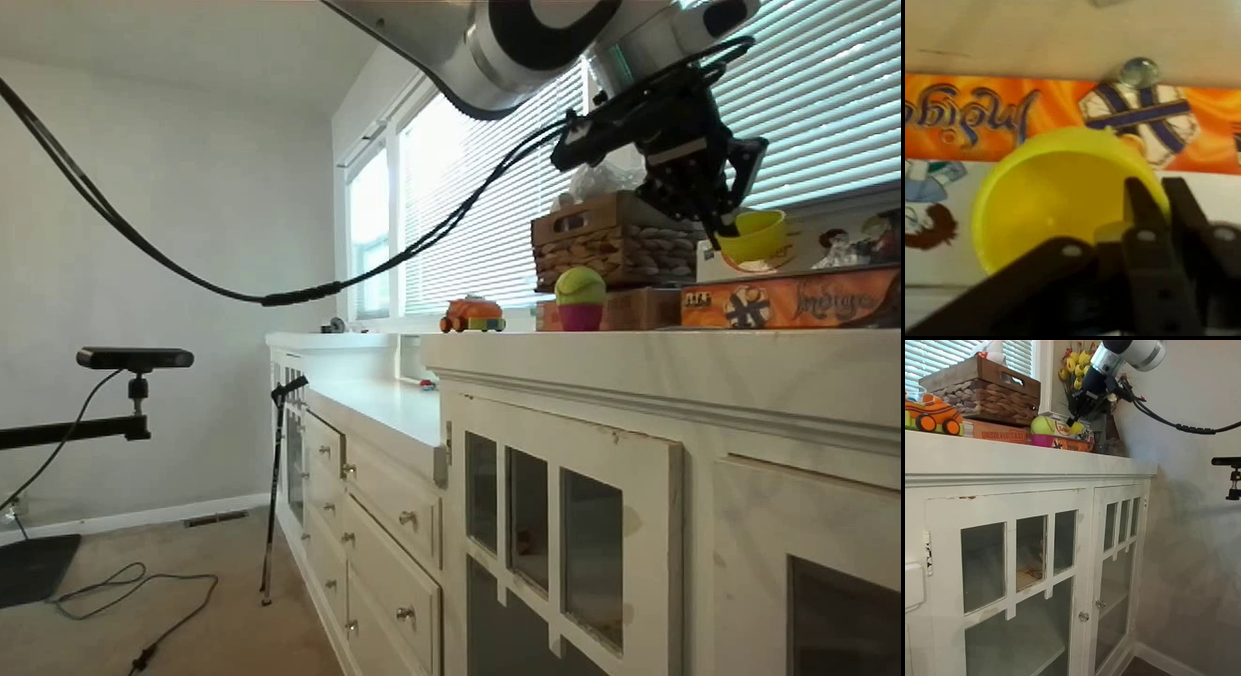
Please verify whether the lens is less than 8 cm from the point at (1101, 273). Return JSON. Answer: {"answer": false}
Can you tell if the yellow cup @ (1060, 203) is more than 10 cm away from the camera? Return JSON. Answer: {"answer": true}
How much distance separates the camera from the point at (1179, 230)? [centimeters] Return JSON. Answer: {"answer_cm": 14}
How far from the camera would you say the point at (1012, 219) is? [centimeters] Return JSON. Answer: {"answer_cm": 18}
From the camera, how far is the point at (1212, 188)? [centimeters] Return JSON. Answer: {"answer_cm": 21}
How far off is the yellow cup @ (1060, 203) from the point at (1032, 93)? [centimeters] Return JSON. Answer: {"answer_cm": 7}
